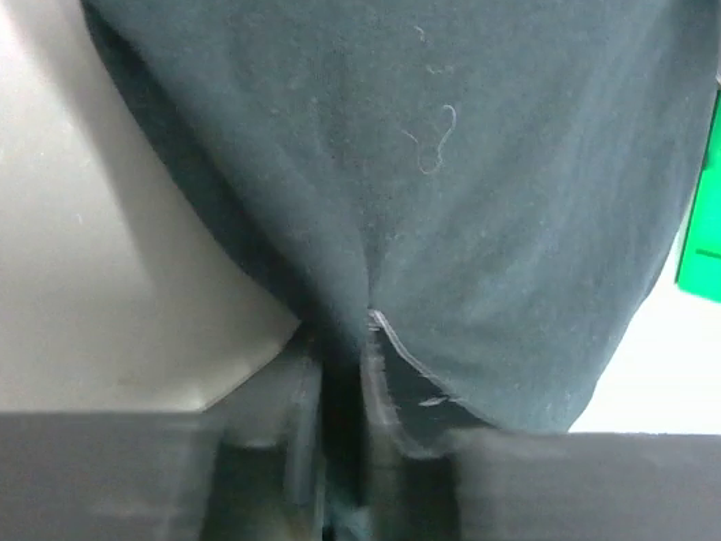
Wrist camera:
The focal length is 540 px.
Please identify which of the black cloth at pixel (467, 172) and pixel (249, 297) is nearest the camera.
pixel (249, 297)

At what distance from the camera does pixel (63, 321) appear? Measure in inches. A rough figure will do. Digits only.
4

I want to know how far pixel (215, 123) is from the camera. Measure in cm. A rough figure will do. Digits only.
10

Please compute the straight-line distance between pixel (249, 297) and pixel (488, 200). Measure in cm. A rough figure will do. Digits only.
8

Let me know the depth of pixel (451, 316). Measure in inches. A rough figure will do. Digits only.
7

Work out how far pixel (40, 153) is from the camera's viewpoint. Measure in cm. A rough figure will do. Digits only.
9

